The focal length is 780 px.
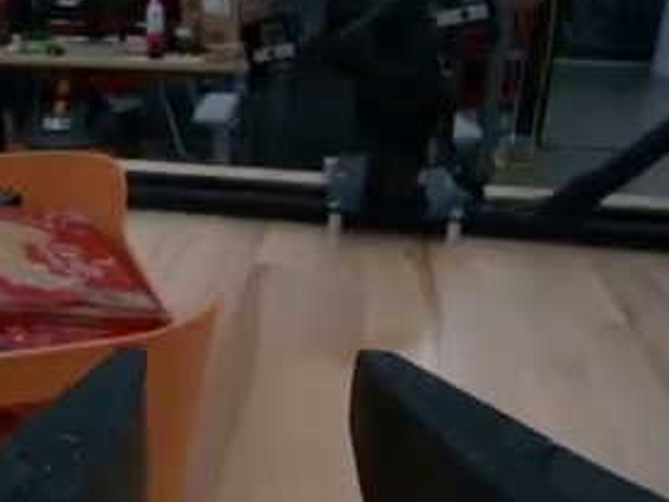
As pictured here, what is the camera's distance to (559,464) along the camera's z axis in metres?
0.076

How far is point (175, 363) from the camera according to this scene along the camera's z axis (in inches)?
11.01

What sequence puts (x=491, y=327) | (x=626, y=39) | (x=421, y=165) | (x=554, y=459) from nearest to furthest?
(x=554, y=459) < (x=491, y=327) < (x=421, y=165) < (x=626, y=39)

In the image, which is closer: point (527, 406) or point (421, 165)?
point (527, 406)

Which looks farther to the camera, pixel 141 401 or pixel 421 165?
pixel 421 165

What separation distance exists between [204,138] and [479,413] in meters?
2.779

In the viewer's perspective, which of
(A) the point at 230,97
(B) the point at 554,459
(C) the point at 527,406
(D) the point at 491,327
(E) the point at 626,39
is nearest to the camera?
(B) the point at 554,459

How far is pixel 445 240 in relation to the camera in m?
0.757

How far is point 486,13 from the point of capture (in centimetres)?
55.6

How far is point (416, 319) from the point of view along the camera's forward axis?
0.579 m

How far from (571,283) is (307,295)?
0.223 metres

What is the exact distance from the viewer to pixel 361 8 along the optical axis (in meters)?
0.585

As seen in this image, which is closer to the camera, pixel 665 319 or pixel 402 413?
pixel 402 413

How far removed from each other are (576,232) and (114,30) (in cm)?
269.2

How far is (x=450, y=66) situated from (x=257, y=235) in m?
0.236

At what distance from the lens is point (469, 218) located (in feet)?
2.519

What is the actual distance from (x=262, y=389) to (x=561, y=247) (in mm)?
400

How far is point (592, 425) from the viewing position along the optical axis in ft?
1.538

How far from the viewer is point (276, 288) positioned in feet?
1.991

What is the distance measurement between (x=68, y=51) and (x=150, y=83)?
326 mm

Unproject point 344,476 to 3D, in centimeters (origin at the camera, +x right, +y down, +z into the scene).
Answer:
(0.3, 11.2, 39.3)

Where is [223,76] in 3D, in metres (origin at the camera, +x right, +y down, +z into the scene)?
(-0.403, -0.629, 2.786)

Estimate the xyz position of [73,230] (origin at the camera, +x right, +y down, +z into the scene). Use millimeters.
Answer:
(-155, -12, 448)
